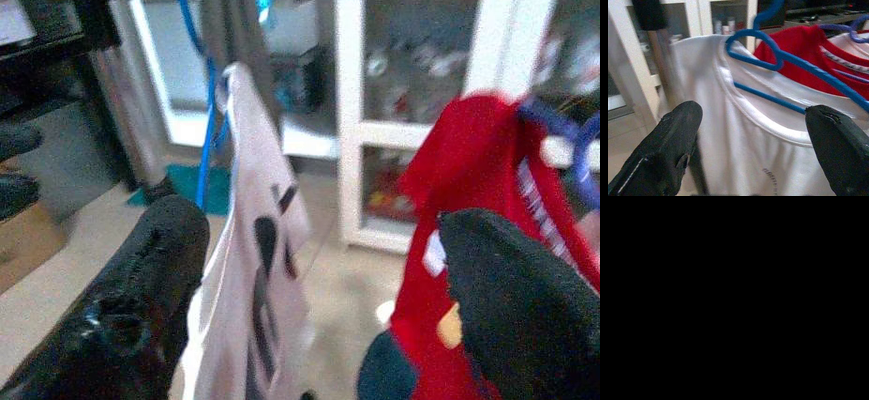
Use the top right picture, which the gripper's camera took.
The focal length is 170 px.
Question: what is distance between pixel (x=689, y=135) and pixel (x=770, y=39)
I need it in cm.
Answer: It's about 15.5 centimetres.

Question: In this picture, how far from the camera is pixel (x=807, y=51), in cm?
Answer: Somewhere near 30.8 centimetres.

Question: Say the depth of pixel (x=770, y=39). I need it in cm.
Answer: It's about 19.6 centimetres away.

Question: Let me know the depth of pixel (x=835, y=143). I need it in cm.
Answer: It's roughly 7.4 centimetres from the lens.

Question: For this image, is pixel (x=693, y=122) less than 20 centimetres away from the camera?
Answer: Yes

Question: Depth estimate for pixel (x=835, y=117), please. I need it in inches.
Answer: The camera is 3.0 inches from pixel (x=835, y=117).

